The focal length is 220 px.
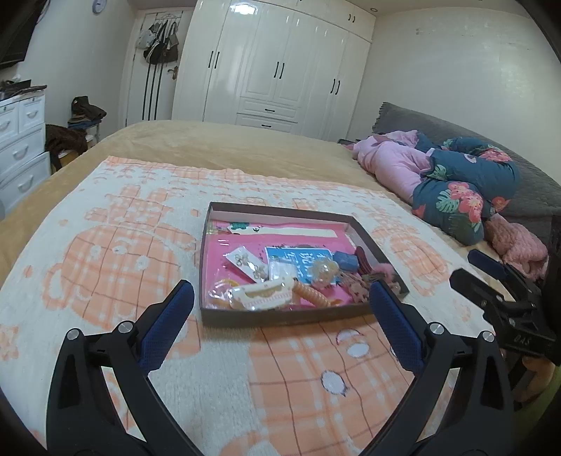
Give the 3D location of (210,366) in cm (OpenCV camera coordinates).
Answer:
(-7.0, 14.2, 17.2)

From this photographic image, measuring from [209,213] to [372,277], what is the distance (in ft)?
0.94

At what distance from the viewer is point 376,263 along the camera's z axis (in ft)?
1.21

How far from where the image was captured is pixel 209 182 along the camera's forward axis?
51.4 centimetres

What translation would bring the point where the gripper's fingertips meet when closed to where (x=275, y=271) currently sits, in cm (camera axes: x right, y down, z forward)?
(-0.7, 3.0, 15.8)

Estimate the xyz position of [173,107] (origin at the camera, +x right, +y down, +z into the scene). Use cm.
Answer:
(-126.3, -136.3, 205.3)

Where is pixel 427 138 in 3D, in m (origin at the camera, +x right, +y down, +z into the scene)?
(1.175, -0.681, 1.334)

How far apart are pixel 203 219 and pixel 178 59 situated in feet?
9.71

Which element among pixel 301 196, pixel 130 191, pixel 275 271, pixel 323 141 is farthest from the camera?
pixel 323 141

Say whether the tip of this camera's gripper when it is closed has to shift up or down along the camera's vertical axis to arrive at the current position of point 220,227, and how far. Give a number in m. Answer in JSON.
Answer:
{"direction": "up", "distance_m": 0.028}

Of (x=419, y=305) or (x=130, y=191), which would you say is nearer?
(x=419, y=305)

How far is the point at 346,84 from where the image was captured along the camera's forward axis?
239.5cm

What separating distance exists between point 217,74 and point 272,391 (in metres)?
2.72

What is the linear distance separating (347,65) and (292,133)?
127.7 centimetres

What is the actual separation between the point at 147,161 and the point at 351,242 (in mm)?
627

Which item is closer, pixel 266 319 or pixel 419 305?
pixel 266 319

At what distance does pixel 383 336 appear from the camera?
24.5cm

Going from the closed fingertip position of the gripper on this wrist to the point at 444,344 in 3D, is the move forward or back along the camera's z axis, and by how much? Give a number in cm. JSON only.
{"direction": "back", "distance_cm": 8.0}

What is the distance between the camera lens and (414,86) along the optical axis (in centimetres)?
160.7

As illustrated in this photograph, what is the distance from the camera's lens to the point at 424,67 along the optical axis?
4.679ft

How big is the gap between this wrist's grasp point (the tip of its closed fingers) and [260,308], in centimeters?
10.2

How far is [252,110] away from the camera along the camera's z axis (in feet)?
7.72

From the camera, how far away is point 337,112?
8.539 feet

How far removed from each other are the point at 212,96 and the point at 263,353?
2.63 meters

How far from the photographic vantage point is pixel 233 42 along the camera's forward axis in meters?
1.79

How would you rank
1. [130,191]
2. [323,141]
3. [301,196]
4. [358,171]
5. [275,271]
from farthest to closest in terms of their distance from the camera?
[323,141]
[358,171]
[301,196]
[130,191]
[275,271]

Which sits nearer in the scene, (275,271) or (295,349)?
(295,349)
